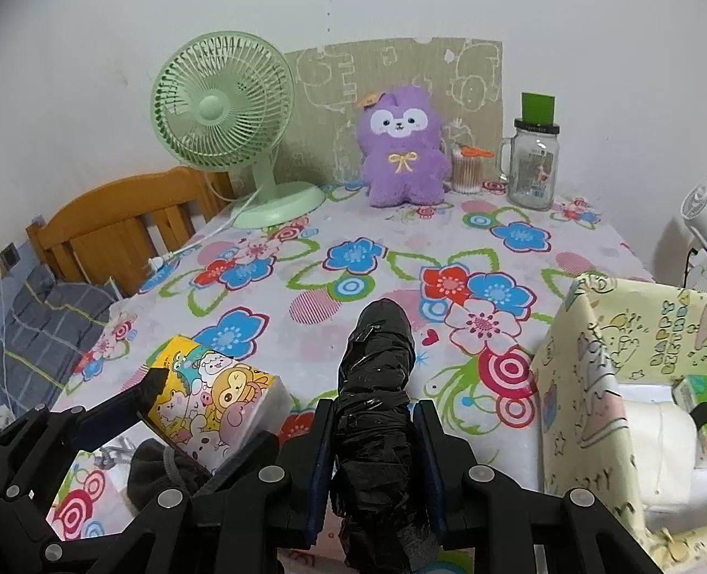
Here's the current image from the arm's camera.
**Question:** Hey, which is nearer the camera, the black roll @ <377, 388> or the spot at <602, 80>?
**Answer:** the black roll @ <377, 388>

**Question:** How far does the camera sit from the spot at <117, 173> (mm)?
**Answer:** about 693 millimeters

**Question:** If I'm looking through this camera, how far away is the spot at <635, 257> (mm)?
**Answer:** about 340 millimeters

